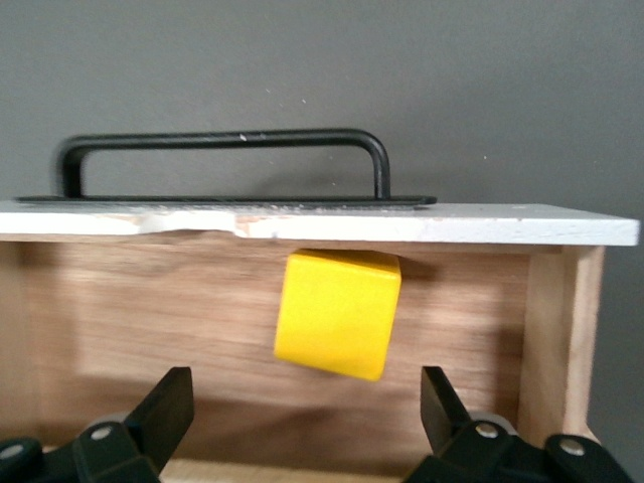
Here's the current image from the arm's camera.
In this shot, the vertical image direction of the handle seen at [74, 150] with respect to the block seen at [338, 292] is up.
Left/right direction to push the handle seen at [74, 150] to the block seen at [338, 292]: right.
